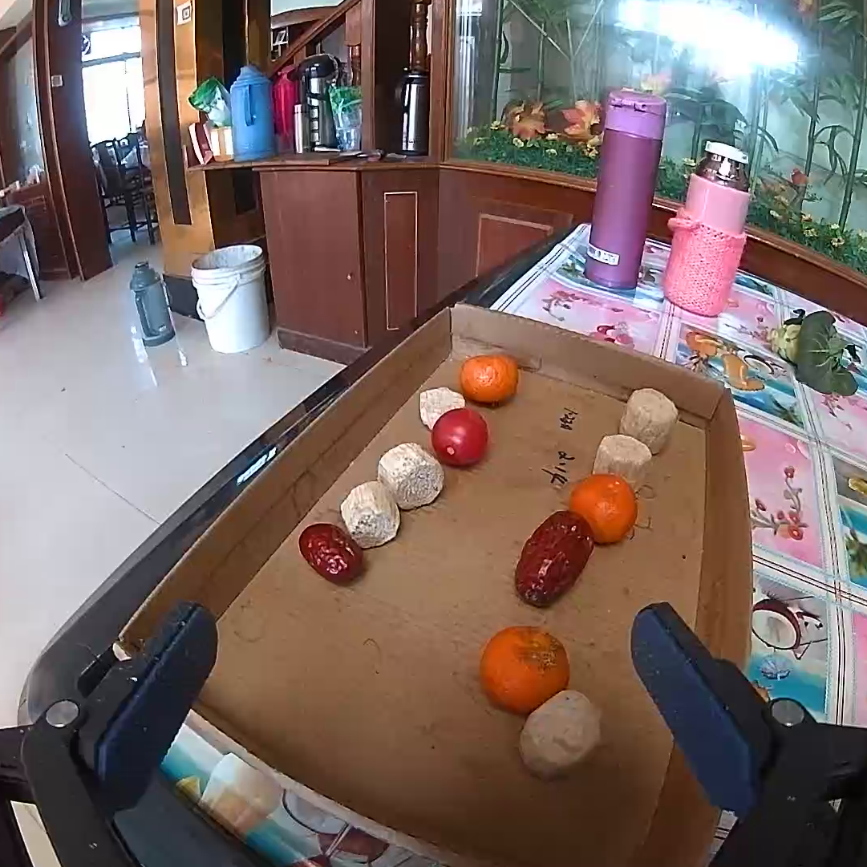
Q: need width of the red date located at (554, 556)
In inches, please.
A: 1.0 inches
Q: need width of the red fruit located at (460, 436)
In inches, please.
A: 1.1 inches
Q: Depth estimate for the cardboard tray located at (354, 690), please. In inches, please.
A: 6.8 inches
Q: Camera distance of the red date located at (554, 556) (inches)?
A: 7.6 inches
Q: Depth to the red fruit located at (460, 436), please. In inches, please.
A: 9.8 inches
Q: Estimate the distance from the camera to the white bucket located at (228, 284). In inches, please.
A: 64.8 inches
Q: The red date located at (554, 556) from the cardboard tray located at (354, 690), distance (inches)?
A: 3.7 inches
